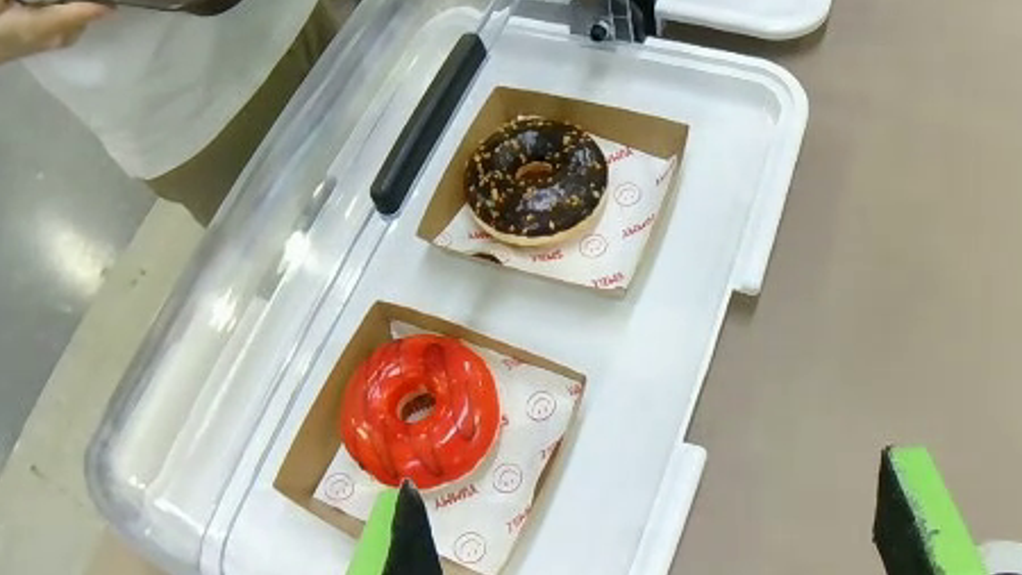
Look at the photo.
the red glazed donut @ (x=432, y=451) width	9.1 cm.
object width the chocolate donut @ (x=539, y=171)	9.2 cm.
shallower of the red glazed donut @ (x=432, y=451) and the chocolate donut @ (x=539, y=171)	The red glazed donut.
